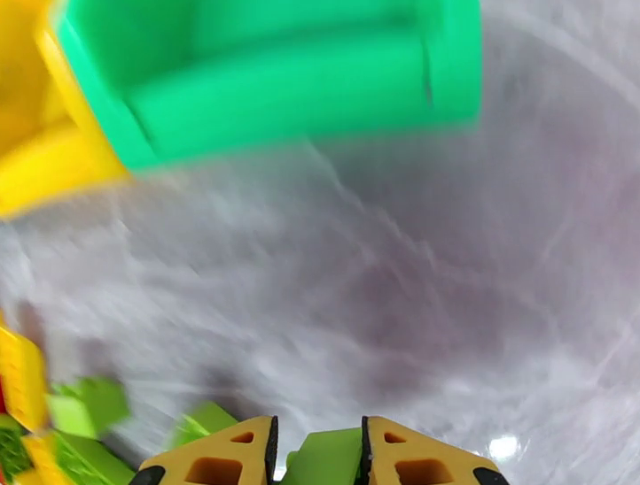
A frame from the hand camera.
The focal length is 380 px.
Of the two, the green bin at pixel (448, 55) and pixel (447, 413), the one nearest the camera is the green bin at pixel (448, 55).
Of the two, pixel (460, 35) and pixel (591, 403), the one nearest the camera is pixel (460, 35).
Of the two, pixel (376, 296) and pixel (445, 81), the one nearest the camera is pixel (445, 81).
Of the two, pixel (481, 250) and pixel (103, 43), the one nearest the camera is pixel (103, 43).
